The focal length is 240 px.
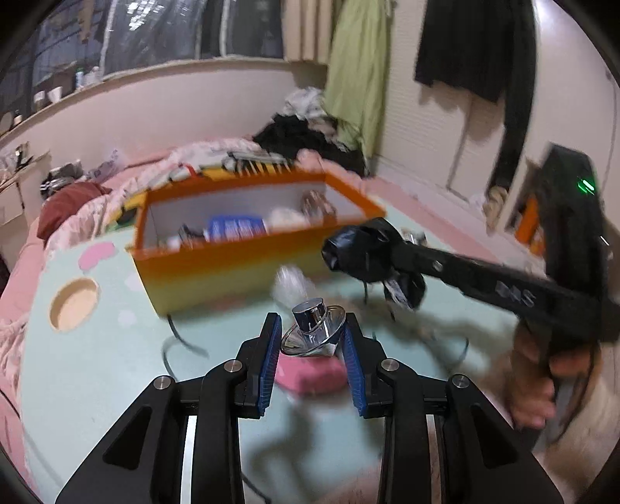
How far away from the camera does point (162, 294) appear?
17.1 cm

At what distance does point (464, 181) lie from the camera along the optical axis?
80.0 centimetres

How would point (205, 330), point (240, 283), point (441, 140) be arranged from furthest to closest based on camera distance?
1. point (441, 140)
2. point (240, 283)
3. point (205, 330)

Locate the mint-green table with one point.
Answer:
(97,349)

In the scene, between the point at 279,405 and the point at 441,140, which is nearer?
the point at 279,405

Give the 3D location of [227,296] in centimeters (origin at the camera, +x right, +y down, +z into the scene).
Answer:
(-7.5, 3.4, 21.2)

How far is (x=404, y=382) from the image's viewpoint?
6.5 cm

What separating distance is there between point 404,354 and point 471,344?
88 millimetres

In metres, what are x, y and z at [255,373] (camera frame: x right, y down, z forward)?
(-0.018, 0.039, 0.074)

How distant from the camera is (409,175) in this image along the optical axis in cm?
101.9

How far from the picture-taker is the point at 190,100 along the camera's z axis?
3.271 feet

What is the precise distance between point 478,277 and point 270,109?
4.999 ft

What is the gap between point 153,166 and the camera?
0.76 m

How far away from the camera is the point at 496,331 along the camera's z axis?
0.688 ft

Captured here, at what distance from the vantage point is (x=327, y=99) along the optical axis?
1076 mm

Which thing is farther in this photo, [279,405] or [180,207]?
[180,207]

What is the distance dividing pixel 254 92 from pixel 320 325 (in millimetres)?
1486

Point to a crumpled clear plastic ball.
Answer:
(289, 283)

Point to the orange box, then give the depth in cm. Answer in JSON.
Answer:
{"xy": [248, 260], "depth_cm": 19.4}

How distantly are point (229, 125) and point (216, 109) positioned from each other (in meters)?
0.13
